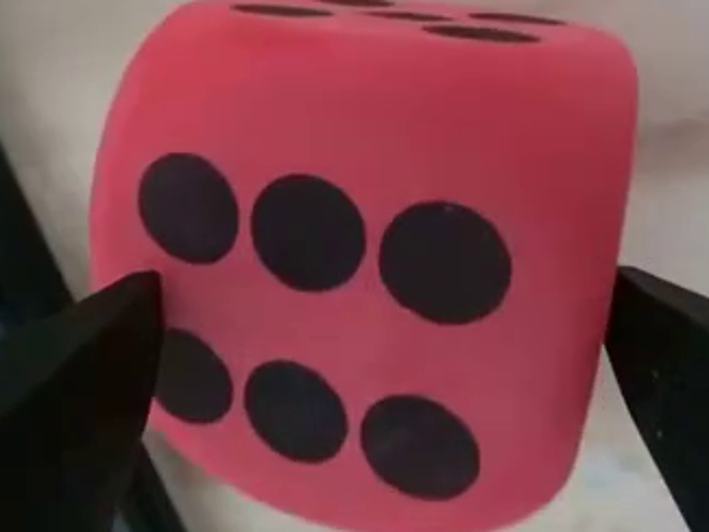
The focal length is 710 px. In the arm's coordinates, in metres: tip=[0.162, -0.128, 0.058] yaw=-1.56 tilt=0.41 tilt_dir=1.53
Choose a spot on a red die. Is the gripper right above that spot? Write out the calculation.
Red die: at (358, 260)
Spot straight below the gripper: (376, 292)
Offset right in the picture ≈ 0.001 m
Offset up in the picture ≈ 0.010 m
Picture right, in the arm's axes = (cos(yaw), sin(yaw)) = (cos(-1.56), sin(-1.56)) = (0.011, -1.000)
Picture up, in the arm's axes = (-sin(yaw), cos(yaw)) = (1.000, 0.011)
Move = offset right × picture right + offset up × picture up = 0.001 × (0.011, -1.000) + 0.010 × (1.000, 0.011) = (0.010, -0.001) m
Target = tip + move = (0.162, -0.128) + (0.010, -0.001) = (0.172, -0.129) m
Distance to move = √(0.010² + (-0.001)²) = 0.010 m
Lined up (within 0.02 m)? 0.010 < 0.02, so yes
